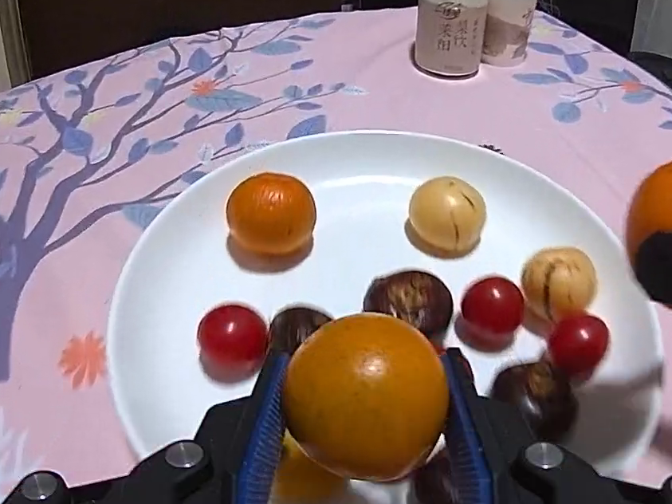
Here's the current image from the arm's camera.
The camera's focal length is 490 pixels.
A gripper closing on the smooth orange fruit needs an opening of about 4 cm.
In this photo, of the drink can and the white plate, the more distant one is the drink can.
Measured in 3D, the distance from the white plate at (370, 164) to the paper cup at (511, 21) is 25 cm.
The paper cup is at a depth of 43 cm.
